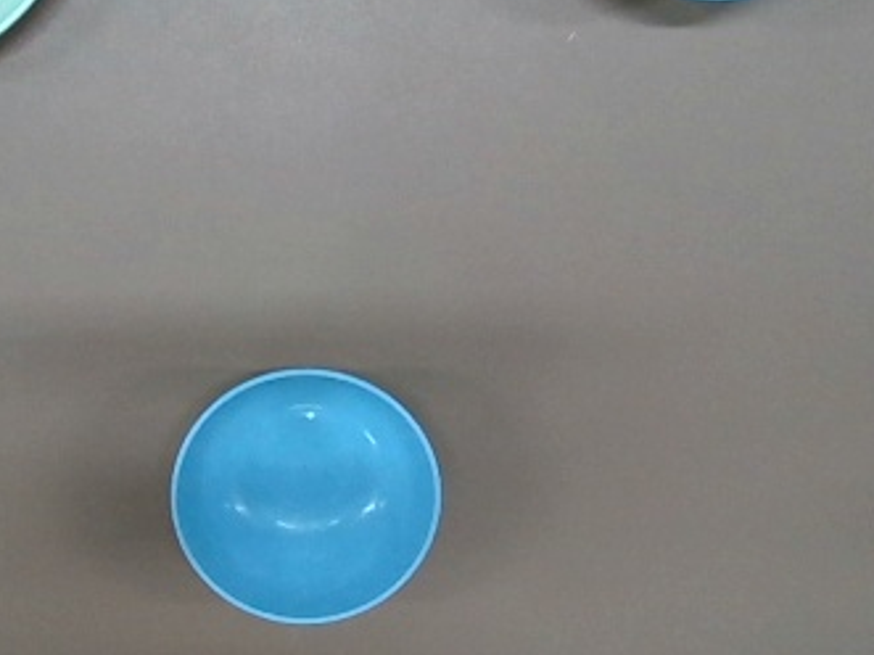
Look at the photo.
Do you know how wide the steel-blue bowl is (centimeters)? Reply in plain English.
Answer: About 13.8cm, judging by the image.
